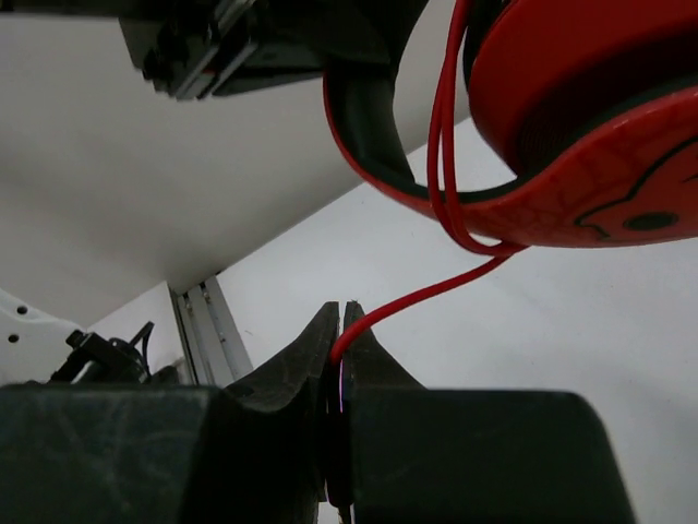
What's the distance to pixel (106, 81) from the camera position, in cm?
Roughly 52.2 cm.
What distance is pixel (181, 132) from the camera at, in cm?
Roughly 58.7 cm.
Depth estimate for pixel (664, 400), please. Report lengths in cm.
Roughly 30.1 cm.
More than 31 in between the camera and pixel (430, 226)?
Nope.
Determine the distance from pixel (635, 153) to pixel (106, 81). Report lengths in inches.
Roughly 23.7 in.
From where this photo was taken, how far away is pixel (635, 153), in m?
Roughly 0.086 m.
